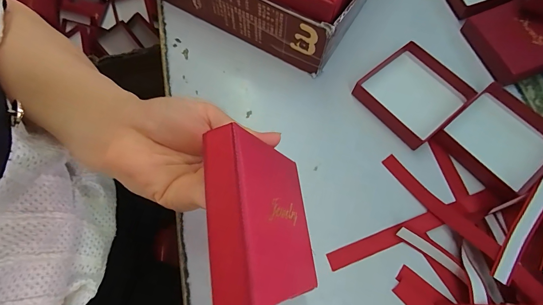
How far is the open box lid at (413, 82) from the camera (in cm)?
32.1
